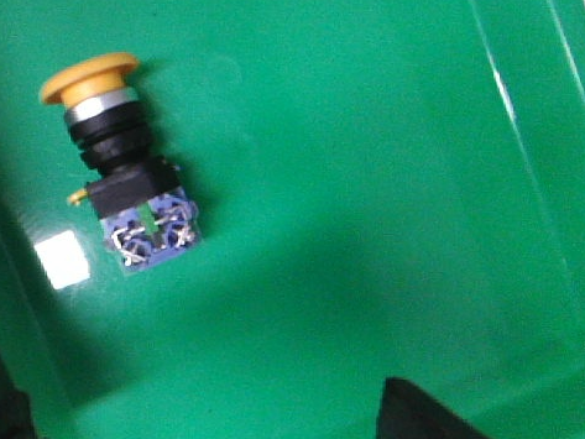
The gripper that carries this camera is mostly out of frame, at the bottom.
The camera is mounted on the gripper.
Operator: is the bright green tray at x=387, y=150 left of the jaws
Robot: no
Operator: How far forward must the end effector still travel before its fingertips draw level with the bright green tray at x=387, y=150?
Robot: 0.16 m
